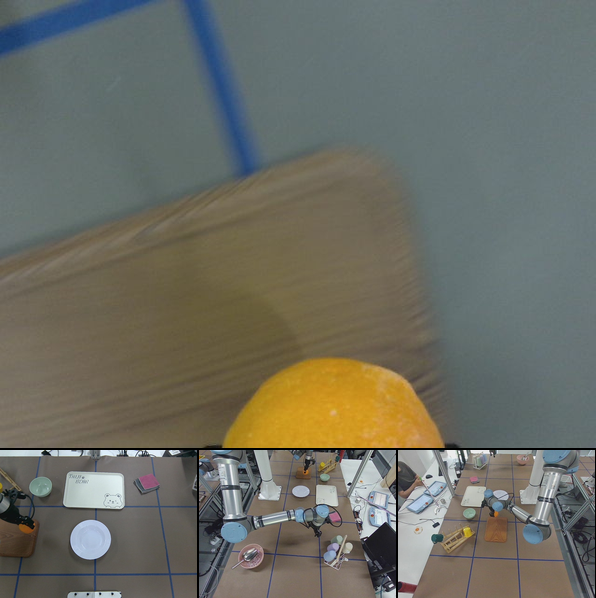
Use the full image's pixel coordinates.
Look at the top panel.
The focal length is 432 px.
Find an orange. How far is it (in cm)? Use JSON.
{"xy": [335, 406], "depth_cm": 13.1}
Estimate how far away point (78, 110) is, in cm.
18.6
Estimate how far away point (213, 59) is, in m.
0.189
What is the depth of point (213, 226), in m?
0.184
